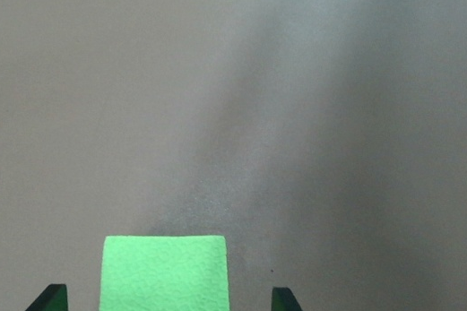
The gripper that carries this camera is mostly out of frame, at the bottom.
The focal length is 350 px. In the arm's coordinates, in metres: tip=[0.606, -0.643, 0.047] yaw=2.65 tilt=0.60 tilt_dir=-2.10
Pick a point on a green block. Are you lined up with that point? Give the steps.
Green block: at (165, 305)
Spot straight below the gripper: (170, 305)
Offset right in the picture ~ -0.002 m
Offset up in the picture ~ -0.001 m
Picture right, in the arm's axes = (cos(yaw), sin(yaw)) = (cos(2.65), sin(2.65)) = (-0.882, 0.472)
Picture up, in the arm's axes = (-sin(yaw), cos(yaw)) = (-0.472, -0.882)
Move = offset right * picture right + offset up * picture up = -0.002 * (-0.882, 0.472) + (-0.001) * (-0.472, -0.882) = (0.002, 0.000) m
New position = tip + move = (0.606, -0.643) + (0.002, 0.000) = (0.608, -0.643) m
Length of the move = sqrt(0.002**2 + 0.000**2) = 0.002 m
Lined up (within 0.02 m)? 0.002 < 0.02, so yes
